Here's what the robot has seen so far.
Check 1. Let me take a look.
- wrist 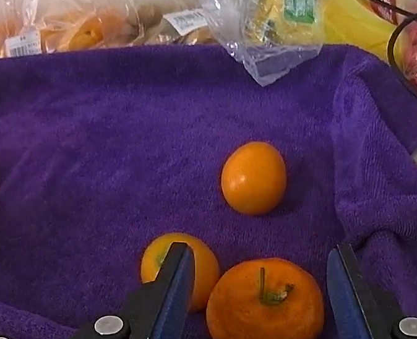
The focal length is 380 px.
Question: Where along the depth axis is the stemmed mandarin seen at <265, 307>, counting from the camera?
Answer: Approximately 12.1 cm

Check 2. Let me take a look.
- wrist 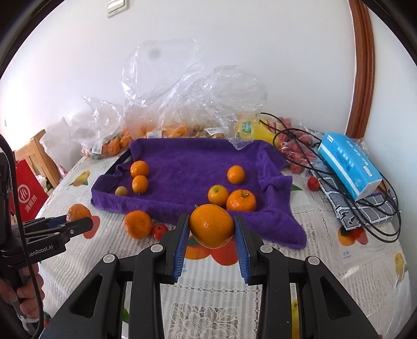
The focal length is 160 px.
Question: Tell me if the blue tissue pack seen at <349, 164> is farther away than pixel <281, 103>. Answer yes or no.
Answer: No

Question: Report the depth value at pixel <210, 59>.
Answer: Approximately 36.3 cm

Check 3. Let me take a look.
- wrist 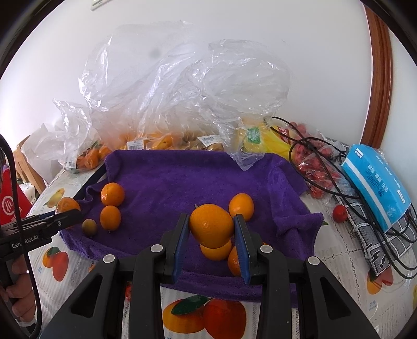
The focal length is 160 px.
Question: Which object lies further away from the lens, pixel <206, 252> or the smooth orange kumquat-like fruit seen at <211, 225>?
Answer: Pixel <206, 252>

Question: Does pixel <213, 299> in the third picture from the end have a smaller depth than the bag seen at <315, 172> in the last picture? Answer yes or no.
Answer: Yes

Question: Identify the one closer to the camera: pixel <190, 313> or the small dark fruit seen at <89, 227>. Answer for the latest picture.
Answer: Pixel <190, 313>

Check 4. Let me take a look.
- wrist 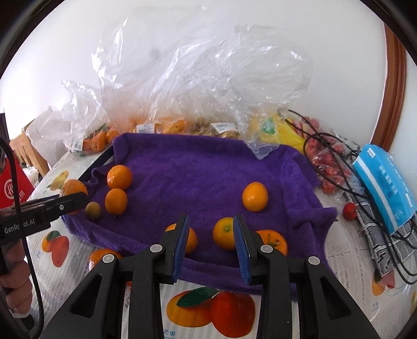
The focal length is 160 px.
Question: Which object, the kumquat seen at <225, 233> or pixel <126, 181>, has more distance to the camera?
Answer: Pixel <126, 181>

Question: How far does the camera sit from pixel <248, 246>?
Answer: Approximately 7.7 cm

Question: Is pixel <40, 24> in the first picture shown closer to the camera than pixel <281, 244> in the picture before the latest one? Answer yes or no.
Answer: No

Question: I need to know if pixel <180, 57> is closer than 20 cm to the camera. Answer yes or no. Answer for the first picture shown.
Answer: No

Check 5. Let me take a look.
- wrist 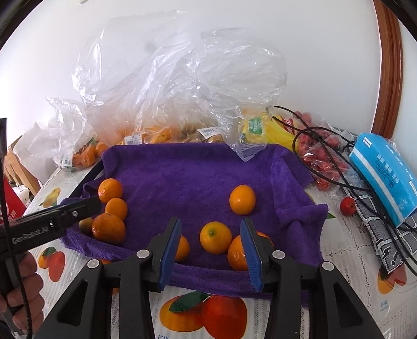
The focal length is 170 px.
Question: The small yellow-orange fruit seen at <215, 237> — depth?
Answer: Approximately 14.9 cm

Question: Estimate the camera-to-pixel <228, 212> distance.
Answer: Approximately 20.7 cm

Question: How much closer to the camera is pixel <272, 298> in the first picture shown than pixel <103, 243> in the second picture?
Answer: 8.3 cm

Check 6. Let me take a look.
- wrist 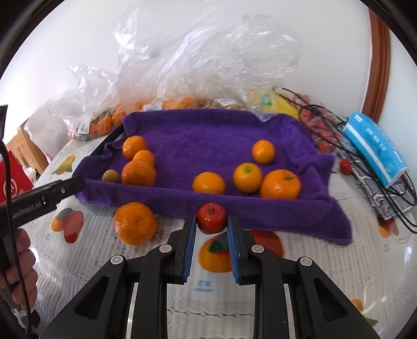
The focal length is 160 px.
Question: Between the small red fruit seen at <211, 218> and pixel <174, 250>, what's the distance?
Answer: Approximately 4.0 cm

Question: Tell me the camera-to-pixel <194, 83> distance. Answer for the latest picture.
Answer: Approximately 27.3 cm

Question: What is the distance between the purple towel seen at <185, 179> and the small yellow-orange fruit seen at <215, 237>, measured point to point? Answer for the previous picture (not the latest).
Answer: Approximately 13.4 cm

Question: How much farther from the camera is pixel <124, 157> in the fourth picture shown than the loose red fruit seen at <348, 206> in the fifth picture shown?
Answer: 10.4 cm

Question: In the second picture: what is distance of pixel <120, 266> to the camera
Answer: Approximately 6.3 cm

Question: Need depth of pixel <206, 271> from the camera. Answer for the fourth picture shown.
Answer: Approximately 11.4 cm

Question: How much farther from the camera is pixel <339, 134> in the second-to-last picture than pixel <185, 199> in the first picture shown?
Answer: 7.9 cm

